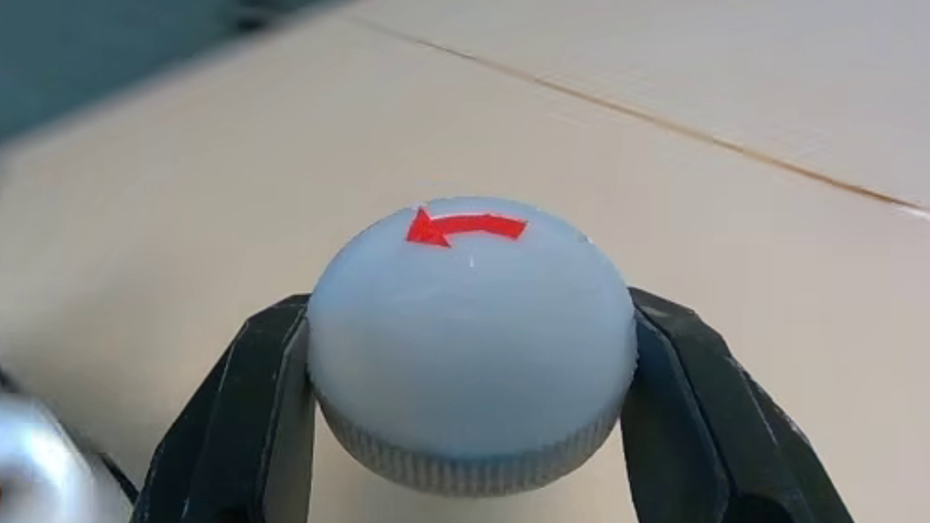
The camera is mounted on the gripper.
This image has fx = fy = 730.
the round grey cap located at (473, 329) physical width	5.0 cm
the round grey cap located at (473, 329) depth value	10.9 cm
